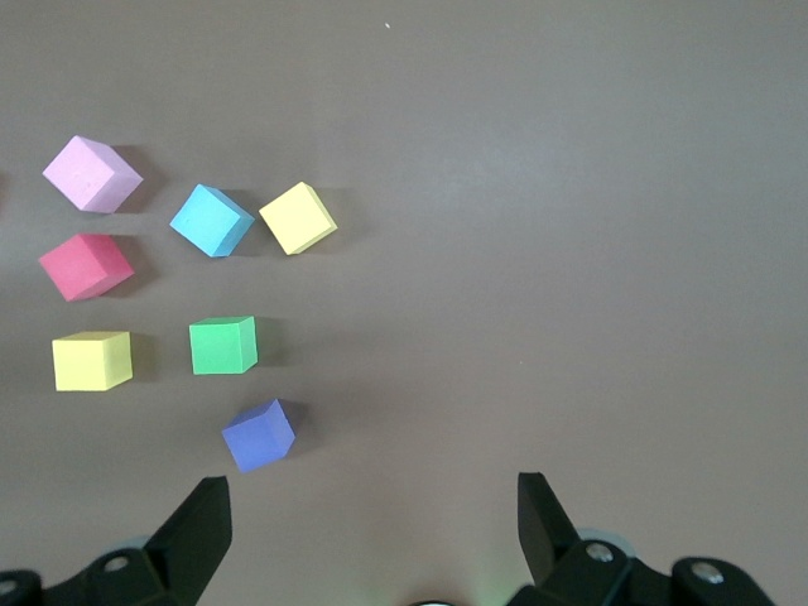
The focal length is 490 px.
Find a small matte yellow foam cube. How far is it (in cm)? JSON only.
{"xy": [298, 220], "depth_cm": 55.7}
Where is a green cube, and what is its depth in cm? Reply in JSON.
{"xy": [222, 341], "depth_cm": 57.9}
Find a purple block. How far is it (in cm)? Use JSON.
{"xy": [89, 171], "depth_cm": 55.2}
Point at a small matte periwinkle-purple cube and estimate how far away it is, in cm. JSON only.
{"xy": [259, 436], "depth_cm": 59.4}
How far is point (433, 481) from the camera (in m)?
0.665
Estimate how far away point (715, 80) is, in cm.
59.4
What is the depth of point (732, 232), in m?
0.619
